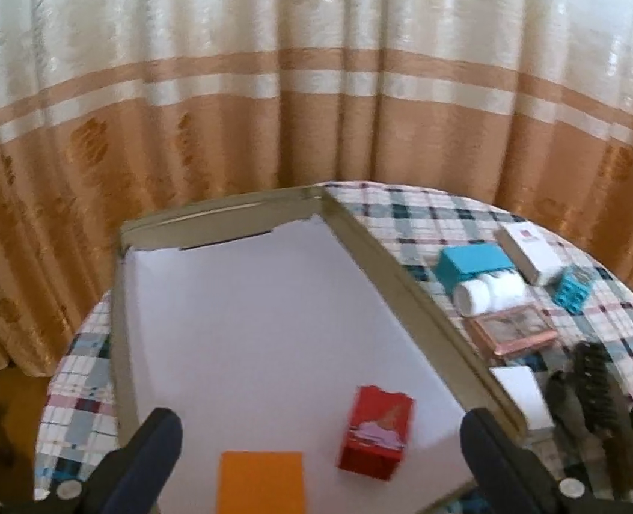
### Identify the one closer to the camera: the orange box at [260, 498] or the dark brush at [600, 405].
the orange box

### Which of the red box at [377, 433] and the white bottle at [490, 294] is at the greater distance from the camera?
the white bottle

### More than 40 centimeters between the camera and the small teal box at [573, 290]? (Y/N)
N

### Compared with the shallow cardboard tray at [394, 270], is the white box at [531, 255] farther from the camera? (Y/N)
Y

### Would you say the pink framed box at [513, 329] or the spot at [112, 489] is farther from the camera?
the pink framed box at [513, 329]

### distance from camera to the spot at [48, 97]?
41.4 centimeters

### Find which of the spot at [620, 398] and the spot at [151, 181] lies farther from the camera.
the spot at [151, 181]

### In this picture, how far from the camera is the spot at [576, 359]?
20.5 centimeters

